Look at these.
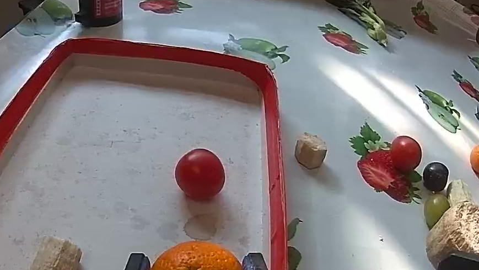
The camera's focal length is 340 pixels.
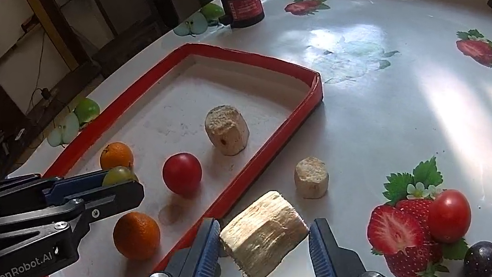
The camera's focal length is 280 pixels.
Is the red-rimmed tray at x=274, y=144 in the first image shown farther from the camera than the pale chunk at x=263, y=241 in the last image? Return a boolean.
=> true
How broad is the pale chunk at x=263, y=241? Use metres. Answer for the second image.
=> 0.034m
